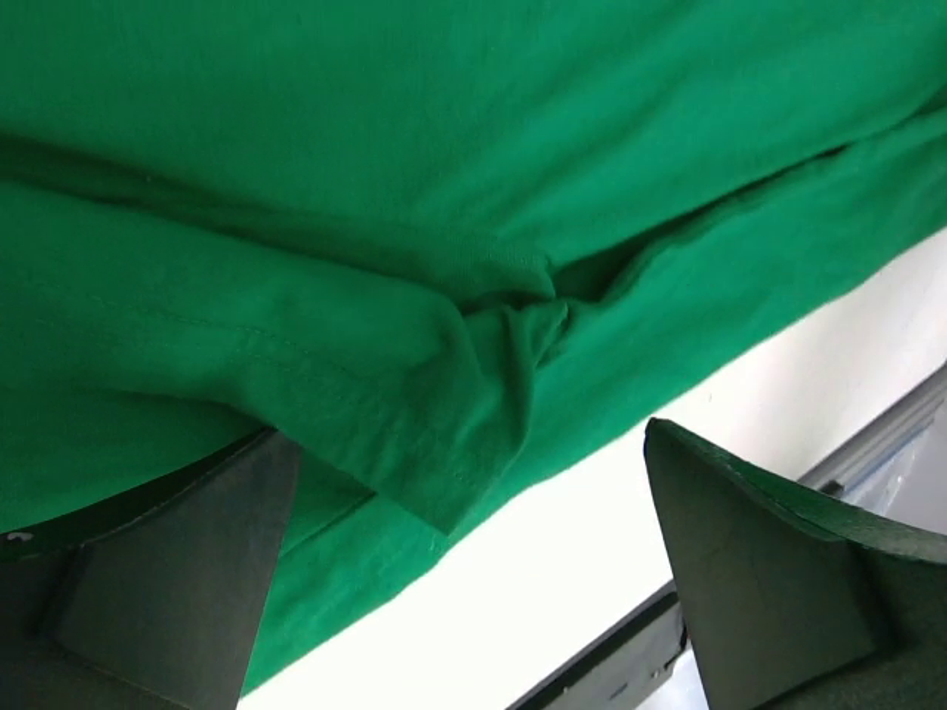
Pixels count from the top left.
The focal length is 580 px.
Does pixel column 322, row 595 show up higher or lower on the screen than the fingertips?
lower
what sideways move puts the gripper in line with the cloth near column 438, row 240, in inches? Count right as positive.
-0.3
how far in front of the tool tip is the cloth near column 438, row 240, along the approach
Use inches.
1.4
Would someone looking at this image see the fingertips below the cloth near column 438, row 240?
yes
